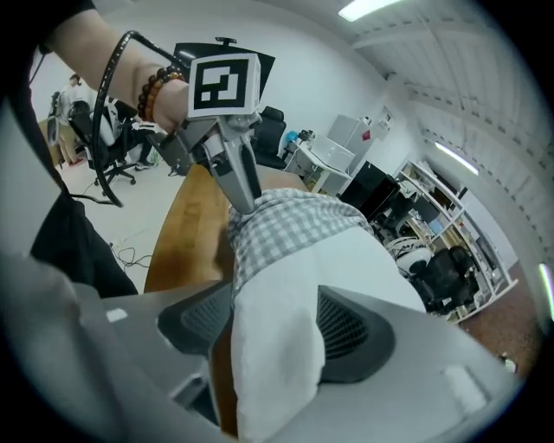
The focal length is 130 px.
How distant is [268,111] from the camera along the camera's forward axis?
1561mm

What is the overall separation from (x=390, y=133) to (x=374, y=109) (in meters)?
0.637

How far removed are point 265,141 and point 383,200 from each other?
181.0 centimetres

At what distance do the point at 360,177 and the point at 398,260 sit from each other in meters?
1.008

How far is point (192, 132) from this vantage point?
0.387 feet

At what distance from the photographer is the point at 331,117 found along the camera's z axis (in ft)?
5.643

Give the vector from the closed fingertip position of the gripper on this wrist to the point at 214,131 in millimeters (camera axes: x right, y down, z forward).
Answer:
(-63, -147, 15)

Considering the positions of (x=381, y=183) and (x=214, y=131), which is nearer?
(x=214, y=131)

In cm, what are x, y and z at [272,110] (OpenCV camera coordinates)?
(-8.8, -149.3, 155.7)

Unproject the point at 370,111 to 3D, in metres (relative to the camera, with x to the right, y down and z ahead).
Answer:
(1.552, -1.801, 1.614)

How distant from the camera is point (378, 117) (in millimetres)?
1674

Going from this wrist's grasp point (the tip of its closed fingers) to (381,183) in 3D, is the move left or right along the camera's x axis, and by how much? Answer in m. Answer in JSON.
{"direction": "right", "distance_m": 1.142}

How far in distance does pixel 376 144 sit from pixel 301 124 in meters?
1.529

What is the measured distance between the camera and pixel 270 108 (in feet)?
5.076

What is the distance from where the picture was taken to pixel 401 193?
5.286 ft

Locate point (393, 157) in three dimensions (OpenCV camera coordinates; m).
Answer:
(2.579, -1.352, 2.270)

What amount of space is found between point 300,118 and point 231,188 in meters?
2.172

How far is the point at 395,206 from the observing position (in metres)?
1.706

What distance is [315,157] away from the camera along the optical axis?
138.0 cm

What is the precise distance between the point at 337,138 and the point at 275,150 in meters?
0.962

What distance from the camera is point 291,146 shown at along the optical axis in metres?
1.805
